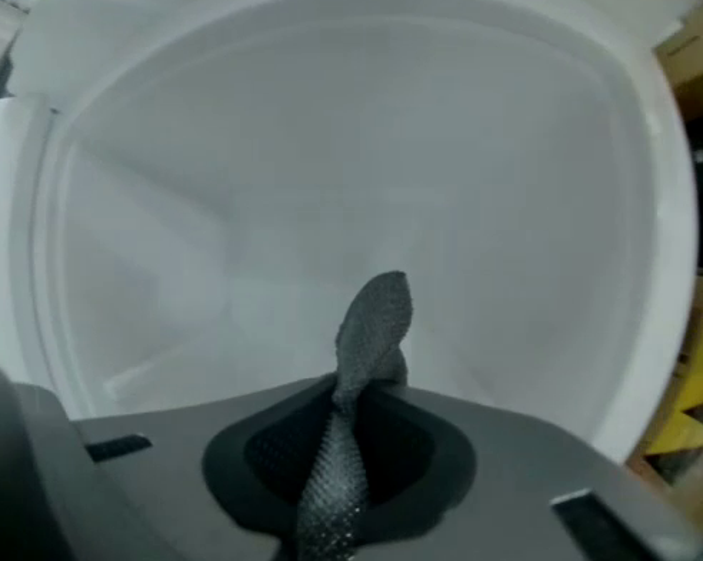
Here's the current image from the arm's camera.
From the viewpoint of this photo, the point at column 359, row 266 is 19.8 cm away.
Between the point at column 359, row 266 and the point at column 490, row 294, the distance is 13.6 cm.
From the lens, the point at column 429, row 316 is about 20.3 cm away.
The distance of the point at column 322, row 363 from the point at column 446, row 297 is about 13.9 cm.
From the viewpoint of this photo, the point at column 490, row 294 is 19.7 cm away.
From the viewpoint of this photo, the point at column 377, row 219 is 19.0 cm away.
